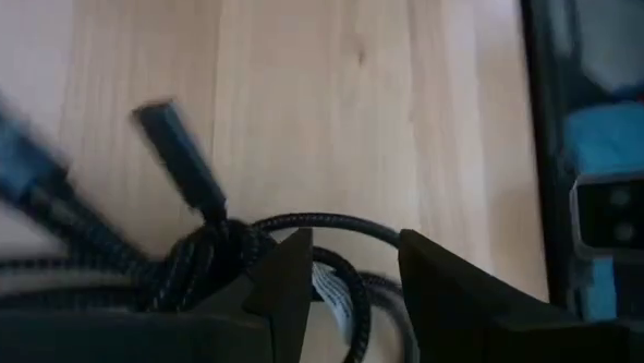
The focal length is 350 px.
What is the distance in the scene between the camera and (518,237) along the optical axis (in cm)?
20.5

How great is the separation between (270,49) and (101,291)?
0.110 meters

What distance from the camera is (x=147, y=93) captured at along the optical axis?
126 mm

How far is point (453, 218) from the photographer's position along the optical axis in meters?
0.184

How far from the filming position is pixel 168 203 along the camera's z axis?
12.3 centimetres

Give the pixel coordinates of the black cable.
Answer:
(203,266)

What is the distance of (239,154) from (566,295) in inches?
8.04

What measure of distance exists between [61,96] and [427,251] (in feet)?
0.402

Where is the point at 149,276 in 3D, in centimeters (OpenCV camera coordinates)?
(-5.0, 2.8, 10.2)

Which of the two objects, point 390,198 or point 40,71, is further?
point 390,198

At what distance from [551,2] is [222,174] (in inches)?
10.71

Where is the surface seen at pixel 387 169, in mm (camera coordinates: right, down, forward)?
(31, -6, 170)

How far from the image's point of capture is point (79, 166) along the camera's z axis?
0.370 feet

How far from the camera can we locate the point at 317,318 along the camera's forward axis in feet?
0.456

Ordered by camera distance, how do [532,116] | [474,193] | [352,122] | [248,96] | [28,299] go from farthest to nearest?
[532,116]
[474,193]
[352,122]
[248,96]
[28,299]

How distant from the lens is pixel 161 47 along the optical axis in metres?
0.130

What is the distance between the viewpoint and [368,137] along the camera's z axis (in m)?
0.168

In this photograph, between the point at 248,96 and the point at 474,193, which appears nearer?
the point at 248,96
